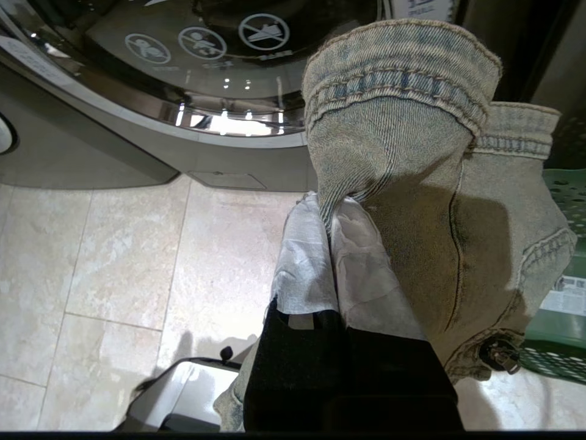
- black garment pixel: black garment not visible
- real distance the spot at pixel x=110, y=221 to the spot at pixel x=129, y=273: 172mm
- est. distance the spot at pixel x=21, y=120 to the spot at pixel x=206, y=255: 487mm
